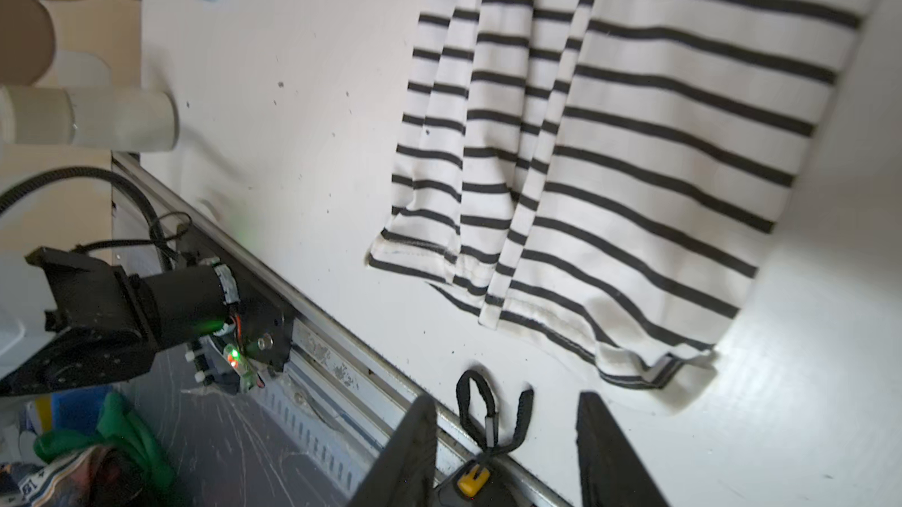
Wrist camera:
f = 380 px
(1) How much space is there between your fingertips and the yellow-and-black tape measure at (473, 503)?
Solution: 1.3 in.
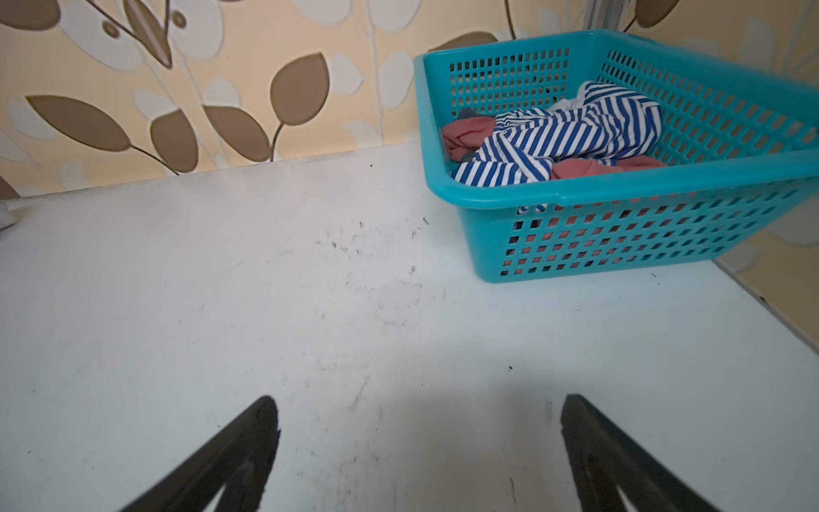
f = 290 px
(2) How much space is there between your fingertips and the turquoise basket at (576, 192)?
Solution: 4.6 in.
